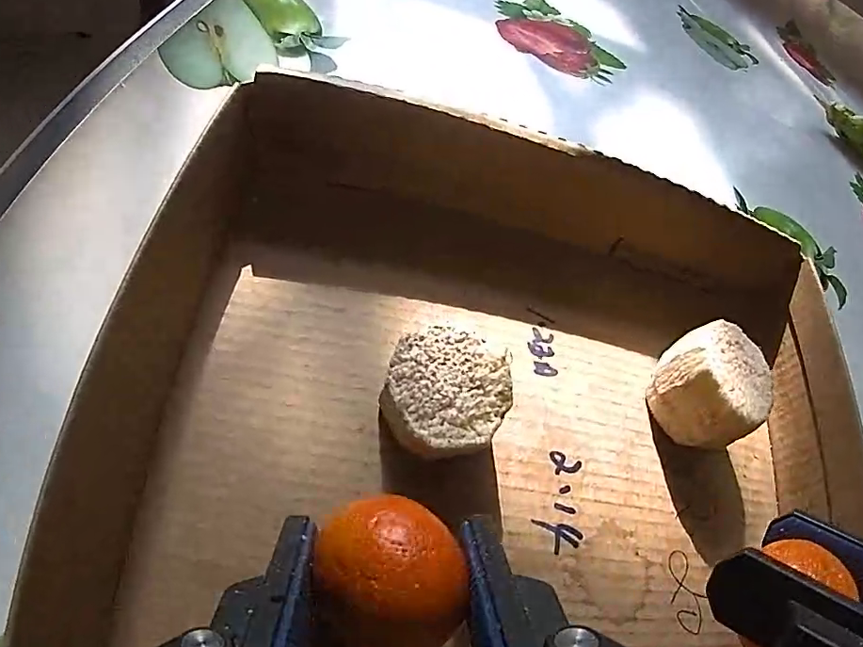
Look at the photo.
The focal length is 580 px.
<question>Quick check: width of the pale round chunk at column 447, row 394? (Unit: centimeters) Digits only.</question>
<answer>2.9</answer>
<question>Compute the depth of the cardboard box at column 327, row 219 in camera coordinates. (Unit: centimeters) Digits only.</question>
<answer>17.3</answer>
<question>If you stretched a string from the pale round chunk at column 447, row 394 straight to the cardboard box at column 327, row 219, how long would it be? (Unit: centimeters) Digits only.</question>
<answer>7.6</answer>
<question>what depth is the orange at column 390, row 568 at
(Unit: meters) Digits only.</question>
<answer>0.101</answer>
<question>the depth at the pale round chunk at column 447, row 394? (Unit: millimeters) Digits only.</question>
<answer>129</answer>
